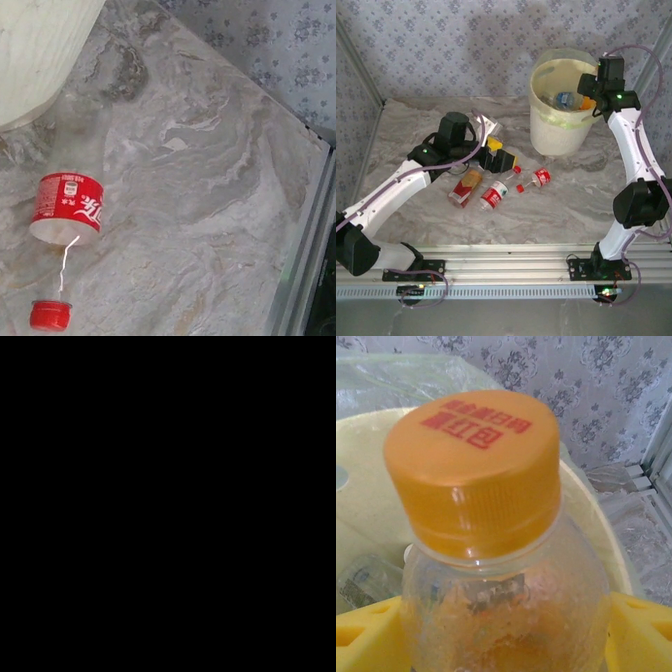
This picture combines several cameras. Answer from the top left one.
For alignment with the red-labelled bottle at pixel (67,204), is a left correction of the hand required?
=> Yes
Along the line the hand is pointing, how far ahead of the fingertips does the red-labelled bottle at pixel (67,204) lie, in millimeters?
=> 204 mm
